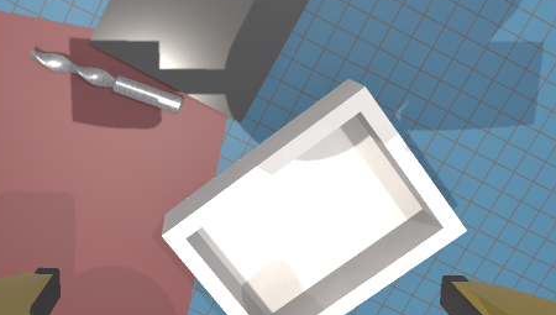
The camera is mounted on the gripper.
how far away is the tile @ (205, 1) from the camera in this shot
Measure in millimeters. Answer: 273 millimeters
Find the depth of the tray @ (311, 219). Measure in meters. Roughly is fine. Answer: 0.31 meters
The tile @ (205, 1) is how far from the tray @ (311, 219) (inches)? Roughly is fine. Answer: 5 inches
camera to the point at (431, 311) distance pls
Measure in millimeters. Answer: 334 millimeters
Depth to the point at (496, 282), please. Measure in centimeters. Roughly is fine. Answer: 33 centimeters
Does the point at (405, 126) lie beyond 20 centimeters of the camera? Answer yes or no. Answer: yes
